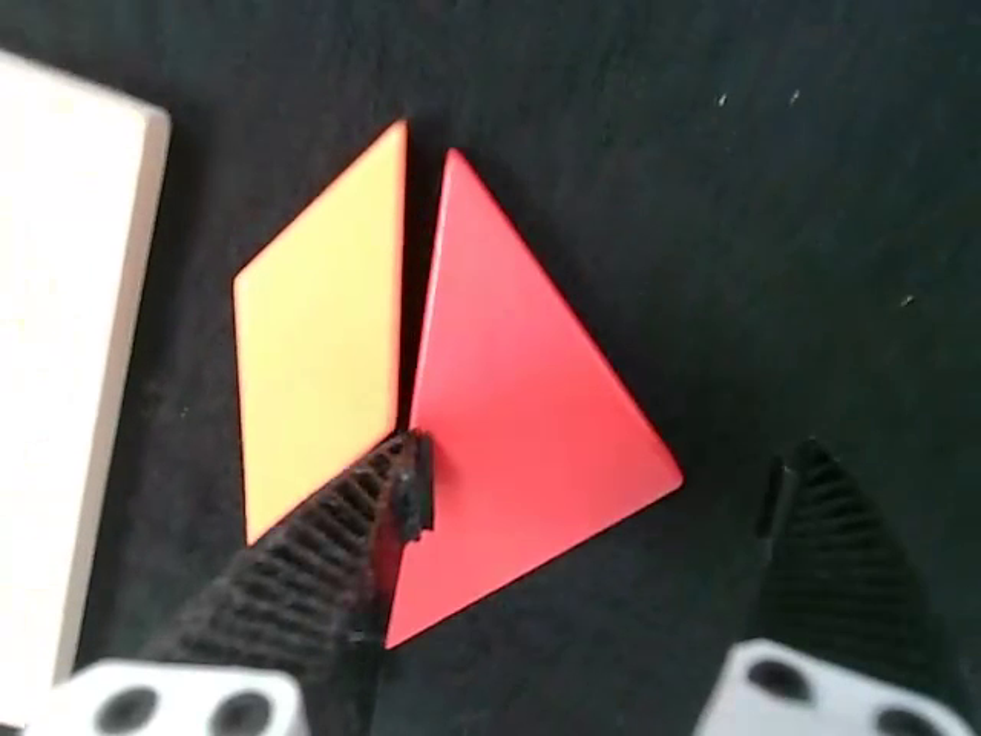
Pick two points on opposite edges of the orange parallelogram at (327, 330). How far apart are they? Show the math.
Physical size ≈ 2.8 cm
Edge pixels: (235, 327), (399, 333)
Size in pixels = √((399 − 235)² + (333 − 327)²) = 164 px
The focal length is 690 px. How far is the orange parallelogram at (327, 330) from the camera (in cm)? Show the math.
Depth = focal length × physical size ÷ size in pixels = 690 × 2.8 ÷ 164 = 11.8 cm
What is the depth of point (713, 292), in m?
0.12
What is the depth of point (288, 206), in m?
0.11
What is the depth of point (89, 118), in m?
0.10
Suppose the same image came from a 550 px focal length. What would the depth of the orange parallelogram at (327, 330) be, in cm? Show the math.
Depth = focal length × physical size ÷ size in pixels = 550 × 2.8 ÷ 164 = 9.4 cm
